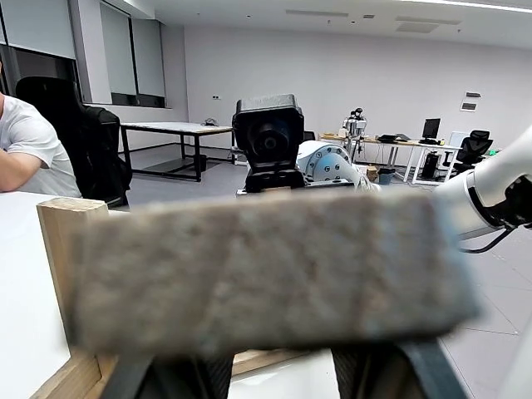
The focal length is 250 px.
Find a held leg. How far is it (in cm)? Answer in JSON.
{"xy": [274, 275], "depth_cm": 5.1}
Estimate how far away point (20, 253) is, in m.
0.473
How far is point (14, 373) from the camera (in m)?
0.281
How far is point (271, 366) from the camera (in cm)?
30.2
